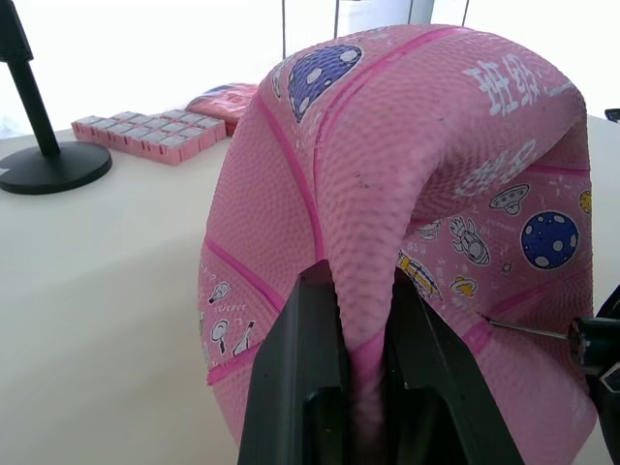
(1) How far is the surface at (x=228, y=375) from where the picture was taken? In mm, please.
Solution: 126
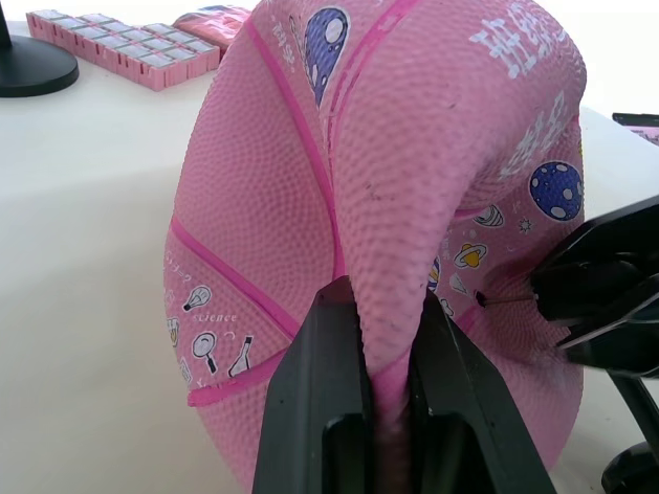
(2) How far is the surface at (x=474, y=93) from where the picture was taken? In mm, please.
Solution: 67
